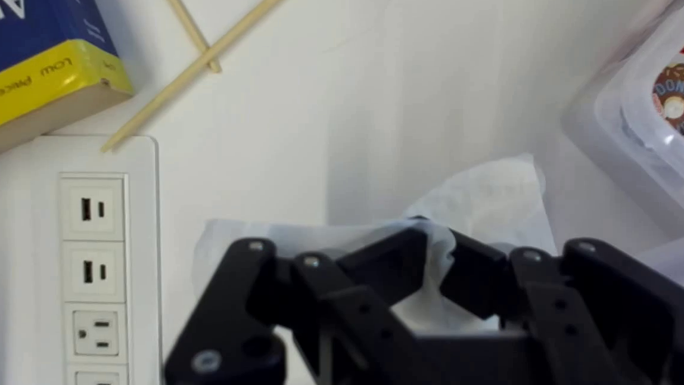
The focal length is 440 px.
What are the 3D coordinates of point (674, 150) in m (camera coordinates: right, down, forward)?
(0.106, -0.014, 0.143)

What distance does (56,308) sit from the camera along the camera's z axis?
0.879ft

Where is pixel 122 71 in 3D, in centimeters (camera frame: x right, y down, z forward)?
(-12.8, -7.1, 25.0)

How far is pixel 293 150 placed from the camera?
0.26 m

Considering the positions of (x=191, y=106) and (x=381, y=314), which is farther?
(x=191, y=106)

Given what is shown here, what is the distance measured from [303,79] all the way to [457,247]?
0.16 meters

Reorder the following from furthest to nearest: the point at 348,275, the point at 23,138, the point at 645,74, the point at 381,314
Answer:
the point at 23,138 → the point at 645,74 → the point at 348,275 → the point at 381,314

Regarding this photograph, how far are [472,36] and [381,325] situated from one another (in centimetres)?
20.9

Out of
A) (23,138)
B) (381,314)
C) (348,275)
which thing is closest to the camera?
(381,314)

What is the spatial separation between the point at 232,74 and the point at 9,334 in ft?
0.71

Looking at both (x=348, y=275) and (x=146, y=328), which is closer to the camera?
(x=348, y=275)

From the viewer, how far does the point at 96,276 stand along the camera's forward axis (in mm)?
264

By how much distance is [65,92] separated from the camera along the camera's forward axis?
0.699ft

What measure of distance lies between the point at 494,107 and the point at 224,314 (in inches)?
8.16

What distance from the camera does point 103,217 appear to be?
0.26 m

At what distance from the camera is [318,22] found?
0.25 meters

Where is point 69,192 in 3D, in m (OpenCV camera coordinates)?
(-0.165, 0.000, 0.260)

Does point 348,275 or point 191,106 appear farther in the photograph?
point 191,106

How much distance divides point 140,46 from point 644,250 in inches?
12.51

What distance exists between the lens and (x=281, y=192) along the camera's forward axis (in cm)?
26.0

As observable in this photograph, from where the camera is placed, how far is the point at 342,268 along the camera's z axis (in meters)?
0.12

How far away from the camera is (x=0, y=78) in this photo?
0.21 meters
